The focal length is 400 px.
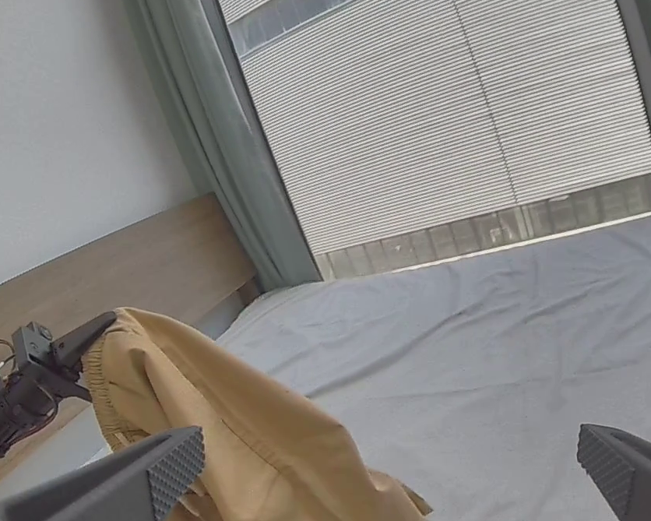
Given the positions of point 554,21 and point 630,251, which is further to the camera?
point 554,21

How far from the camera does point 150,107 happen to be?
1.522 metres

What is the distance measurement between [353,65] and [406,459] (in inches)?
49.73

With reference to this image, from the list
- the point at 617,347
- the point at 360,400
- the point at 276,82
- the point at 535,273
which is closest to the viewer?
the point at 617,347

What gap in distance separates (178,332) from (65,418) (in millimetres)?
840

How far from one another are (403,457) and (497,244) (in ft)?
3.176

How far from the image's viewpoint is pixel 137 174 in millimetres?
1426

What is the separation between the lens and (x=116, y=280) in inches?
47.61

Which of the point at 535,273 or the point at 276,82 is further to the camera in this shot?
the point at 276,82

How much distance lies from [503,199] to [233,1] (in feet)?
4.394

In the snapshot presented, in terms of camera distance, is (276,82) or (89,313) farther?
(276,82)

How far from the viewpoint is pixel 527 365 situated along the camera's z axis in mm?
665

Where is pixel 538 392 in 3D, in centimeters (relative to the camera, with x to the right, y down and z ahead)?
(34.5, 22.5, 59.5)

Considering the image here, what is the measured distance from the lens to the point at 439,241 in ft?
4.725

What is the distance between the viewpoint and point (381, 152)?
1421 mm

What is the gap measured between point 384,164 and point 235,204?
1.975 feet

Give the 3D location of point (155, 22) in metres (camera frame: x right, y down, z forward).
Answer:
(-0.701, -0.914, 1.398)

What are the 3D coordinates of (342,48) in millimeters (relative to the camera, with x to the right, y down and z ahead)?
(44, -765, 1350)

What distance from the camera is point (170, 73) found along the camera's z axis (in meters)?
1.472

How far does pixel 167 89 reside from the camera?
4.969 feet

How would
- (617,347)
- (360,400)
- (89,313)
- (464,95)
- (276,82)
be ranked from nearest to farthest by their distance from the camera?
(617,347) → (360,400) → (89,313) → (464,95) → (276,82)

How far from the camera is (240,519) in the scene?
0.363m

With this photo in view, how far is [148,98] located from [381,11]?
0.976m
